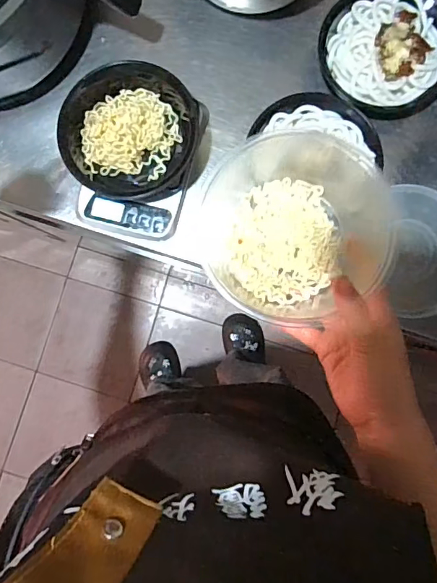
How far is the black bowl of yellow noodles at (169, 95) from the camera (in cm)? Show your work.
Edge pixels: (56, 124), (207, 124)
Real span: about 19.6 cm
Apparent span = 207 - 56 = 151 px
Focal length: about 460 px
Distance = focal length * real span / apparent span = 460 * 19.6 / 151 = 59.7 cm
